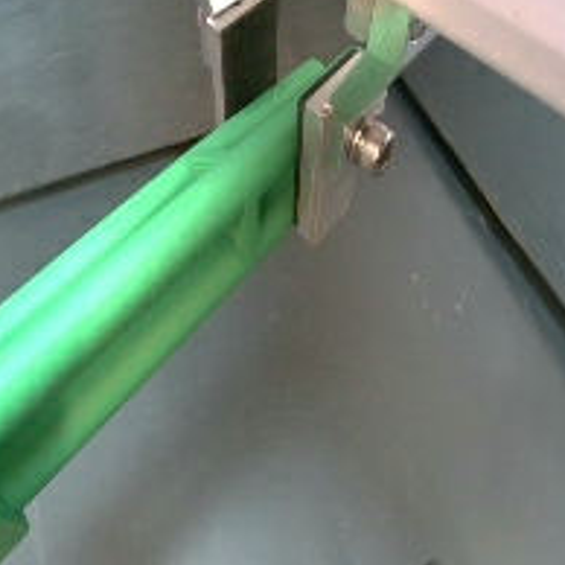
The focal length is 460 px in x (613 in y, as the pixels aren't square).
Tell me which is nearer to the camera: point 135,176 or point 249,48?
point 249,48

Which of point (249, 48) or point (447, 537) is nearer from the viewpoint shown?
point (249, 48)

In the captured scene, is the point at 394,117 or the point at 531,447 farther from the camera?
the point at 394,117

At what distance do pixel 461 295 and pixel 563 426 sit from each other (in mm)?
62

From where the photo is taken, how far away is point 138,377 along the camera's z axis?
0.112 m

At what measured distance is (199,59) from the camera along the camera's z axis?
26.4cm

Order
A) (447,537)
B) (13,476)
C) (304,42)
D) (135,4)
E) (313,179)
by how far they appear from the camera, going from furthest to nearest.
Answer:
(304,42) → (135,4) → (447,537) → (313,179) → (13,476)

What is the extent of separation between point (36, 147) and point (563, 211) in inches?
11.04

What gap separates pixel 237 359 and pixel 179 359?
2.8cm

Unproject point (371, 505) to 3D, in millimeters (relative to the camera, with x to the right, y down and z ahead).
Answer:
(37, 69, 192)

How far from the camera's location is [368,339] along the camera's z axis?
8.91 inches

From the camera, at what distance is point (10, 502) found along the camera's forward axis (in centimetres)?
9.7

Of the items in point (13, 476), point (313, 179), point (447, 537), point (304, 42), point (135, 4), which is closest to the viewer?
point (13, 476)

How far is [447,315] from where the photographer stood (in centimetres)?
23.5

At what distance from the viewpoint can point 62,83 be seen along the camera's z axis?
9.55 inches

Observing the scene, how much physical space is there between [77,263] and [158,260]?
0.023m

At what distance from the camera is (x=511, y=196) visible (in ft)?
0.818

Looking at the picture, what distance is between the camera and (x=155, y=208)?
0.389ft

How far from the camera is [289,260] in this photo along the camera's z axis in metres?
0.244

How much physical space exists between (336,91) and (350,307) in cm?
12.9

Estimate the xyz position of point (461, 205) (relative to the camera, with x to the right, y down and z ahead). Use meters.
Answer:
(0.104, -0.034, 0.268)

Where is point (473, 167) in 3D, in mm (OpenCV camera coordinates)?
(109, -50, 264)
